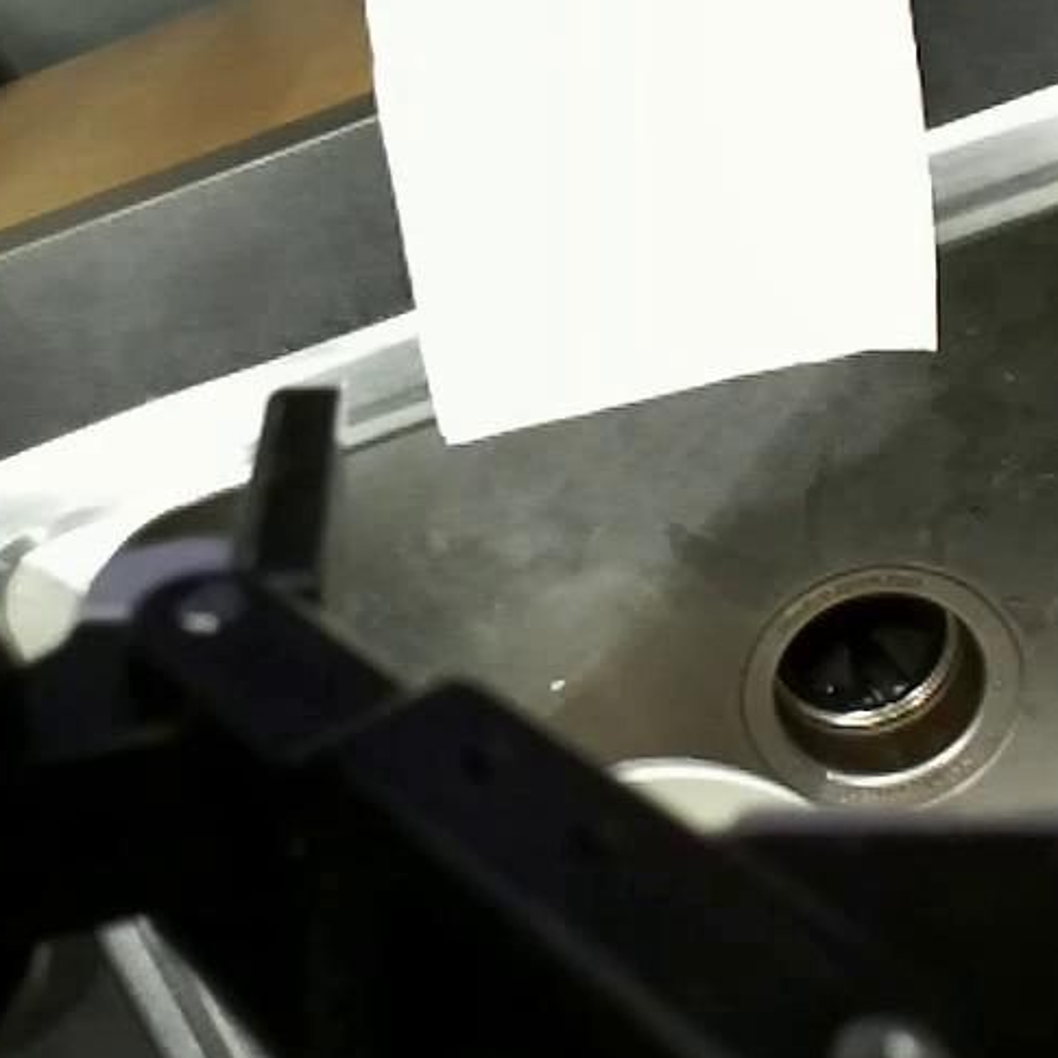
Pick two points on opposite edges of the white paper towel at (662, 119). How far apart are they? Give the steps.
Real span ≈ 14.2 cm
Edges: (391, 169), (917, 73)
Span in pixels = √((917 − 391)² + (169 − 73)²) = 535 px
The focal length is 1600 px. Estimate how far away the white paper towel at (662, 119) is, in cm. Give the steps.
Distance = focal length × real span / span in pixels = 1600 × 14.2 / 535 = 42.5 cm
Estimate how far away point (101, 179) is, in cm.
62.3
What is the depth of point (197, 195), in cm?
44.4
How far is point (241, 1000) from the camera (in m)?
0.109
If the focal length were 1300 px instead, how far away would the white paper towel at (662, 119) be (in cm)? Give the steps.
Distance = focal length × real span / span in pixels = 1300 × 14.2 / 535 = 34.5 cm
